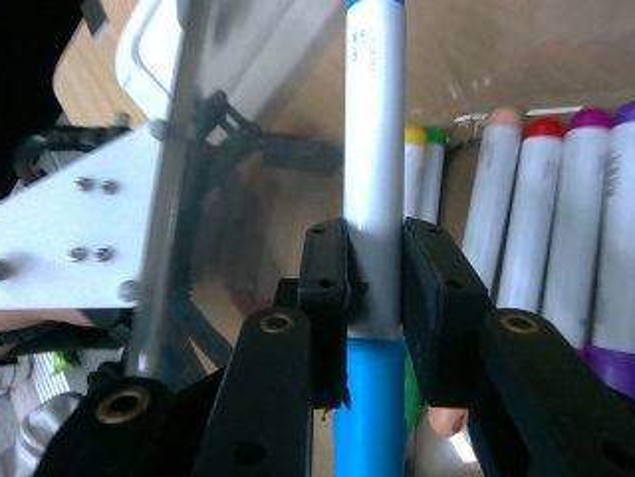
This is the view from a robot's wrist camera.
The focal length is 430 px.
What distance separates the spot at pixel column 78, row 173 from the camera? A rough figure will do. 14 cm
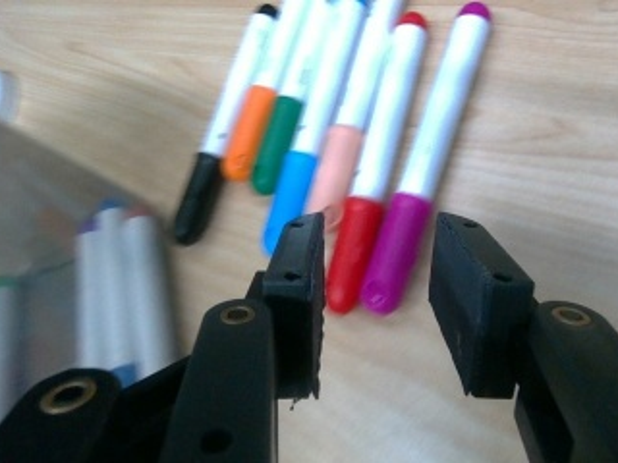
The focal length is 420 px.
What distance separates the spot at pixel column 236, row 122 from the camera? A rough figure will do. 21 cm
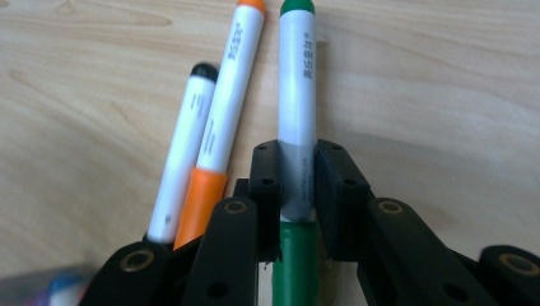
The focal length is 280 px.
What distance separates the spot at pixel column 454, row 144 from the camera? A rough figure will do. 11 cm
